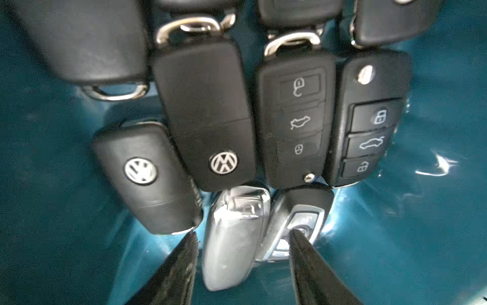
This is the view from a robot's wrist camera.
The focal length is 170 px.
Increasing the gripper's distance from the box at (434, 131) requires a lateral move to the left.
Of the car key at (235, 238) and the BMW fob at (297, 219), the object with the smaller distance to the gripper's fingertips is the car key.
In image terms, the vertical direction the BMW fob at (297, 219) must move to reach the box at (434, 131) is up.
